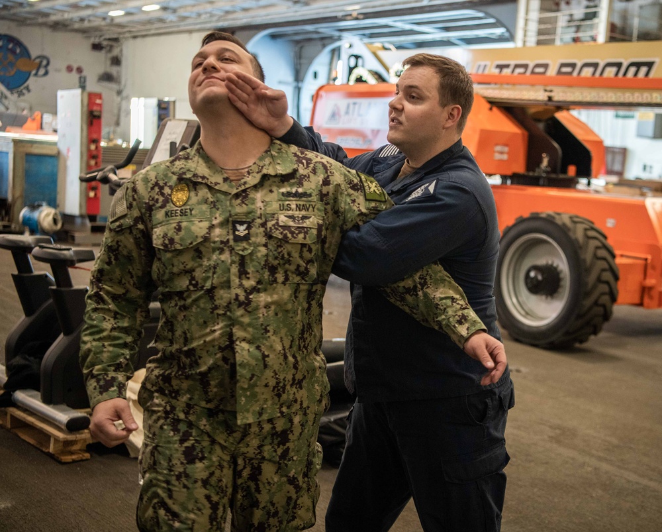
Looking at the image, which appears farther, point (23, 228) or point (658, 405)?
point (23, 228)

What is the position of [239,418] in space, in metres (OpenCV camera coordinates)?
(-0.19, 0.32, 1.58)

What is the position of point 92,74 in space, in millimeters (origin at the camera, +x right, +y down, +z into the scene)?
(-8043, -6448, 25547)

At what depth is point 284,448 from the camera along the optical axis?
65.0 inches

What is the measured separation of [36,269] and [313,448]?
7.24 meters

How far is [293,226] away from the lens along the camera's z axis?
5.43ft

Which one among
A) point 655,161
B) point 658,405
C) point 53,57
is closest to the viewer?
point 658,405

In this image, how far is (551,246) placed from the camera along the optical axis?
6.36m

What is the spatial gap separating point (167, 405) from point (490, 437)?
823 mm

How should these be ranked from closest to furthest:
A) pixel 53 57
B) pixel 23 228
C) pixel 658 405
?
pixel 658 405 → pixel 23 228 → pixel 53 57

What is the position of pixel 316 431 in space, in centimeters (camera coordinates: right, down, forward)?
(-3, 38, 175)

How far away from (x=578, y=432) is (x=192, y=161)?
3.32 m

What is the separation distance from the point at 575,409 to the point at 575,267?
4.83 ft

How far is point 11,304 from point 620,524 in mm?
5066

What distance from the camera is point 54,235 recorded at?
35.2 feet

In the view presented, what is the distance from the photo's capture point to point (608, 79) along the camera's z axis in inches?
251

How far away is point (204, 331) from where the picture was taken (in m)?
1.61

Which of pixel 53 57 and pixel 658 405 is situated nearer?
pixel 658 405

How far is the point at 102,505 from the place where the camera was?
3.03 meters

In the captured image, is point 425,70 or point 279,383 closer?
point 279,383

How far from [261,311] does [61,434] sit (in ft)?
7.27

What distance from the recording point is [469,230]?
188cm

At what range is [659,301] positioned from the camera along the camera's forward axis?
20.1ft
